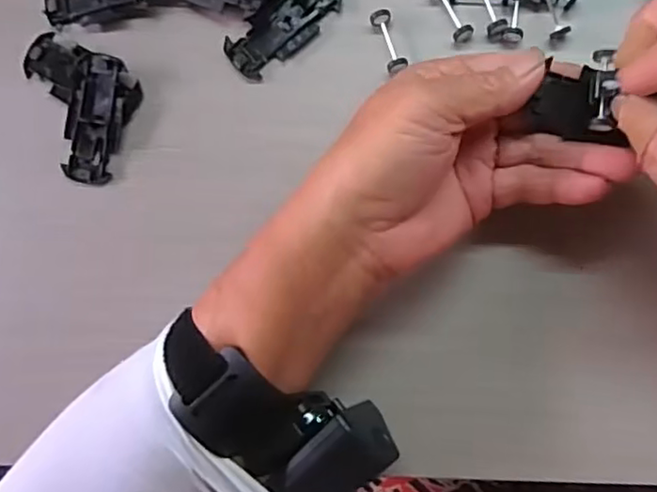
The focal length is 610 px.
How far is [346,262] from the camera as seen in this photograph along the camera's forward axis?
0.802 feet

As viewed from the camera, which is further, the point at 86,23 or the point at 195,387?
the point at 86,23

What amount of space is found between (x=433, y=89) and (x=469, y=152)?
0.139 ft

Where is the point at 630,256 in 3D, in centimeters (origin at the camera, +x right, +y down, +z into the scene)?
(14.4, 0.5, 27.2)

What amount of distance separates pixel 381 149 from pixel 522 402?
0.148 m

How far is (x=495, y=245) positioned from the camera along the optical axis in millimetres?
288

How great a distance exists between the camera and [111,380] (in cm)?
27.2

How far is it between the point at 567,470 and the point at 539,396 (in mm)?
39

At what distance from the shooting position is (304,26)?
1.031 feet

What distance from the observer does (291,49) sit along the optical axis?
316mm

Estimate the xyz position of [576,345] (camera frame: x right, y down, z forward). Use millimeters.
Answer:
(121, 48, 282)

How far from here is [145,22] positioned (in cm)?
33.4

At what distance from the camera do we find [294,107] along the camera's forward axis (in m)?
0.316

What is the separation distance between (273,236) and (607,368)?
0.569ft

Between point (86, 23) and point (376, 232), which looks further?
point (86, 23)

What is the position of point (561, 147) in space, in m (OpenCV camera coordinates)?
(0.099, -0.042, 0.245)

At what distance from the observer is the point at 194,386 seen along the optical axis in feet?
0.819

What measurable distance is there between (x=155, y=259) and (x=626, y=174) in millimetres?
239

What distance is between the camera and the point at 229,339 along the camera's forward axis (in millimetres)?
248

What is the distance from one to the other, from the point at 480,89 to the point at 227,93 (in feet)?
0.470
